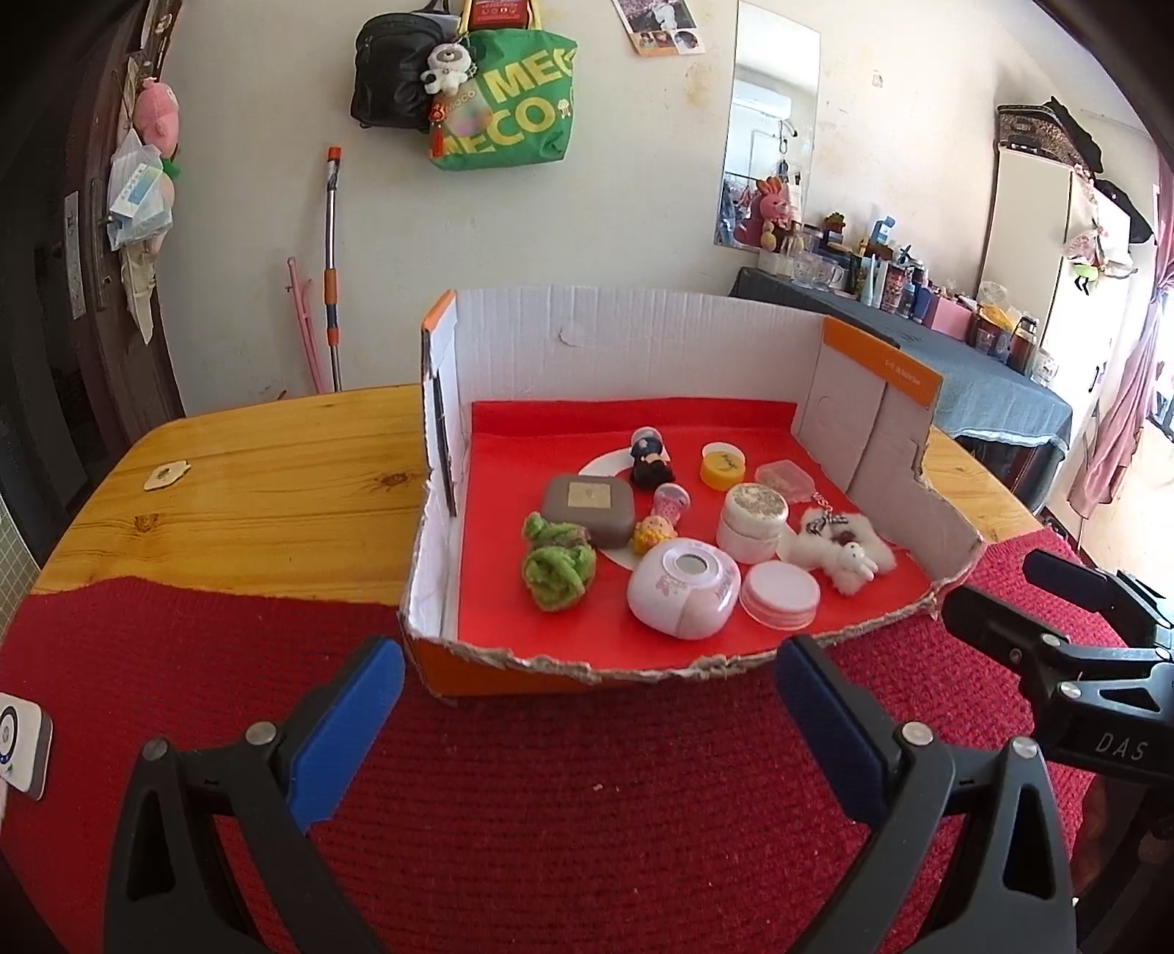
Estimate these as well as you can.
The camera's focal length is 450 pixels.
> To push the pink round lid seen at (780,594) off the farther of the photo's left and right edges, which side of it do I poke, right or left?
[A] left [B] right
B
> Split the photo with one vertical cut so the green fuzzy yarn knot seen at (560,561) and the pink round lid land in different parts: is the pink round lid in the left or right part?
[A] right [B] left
A
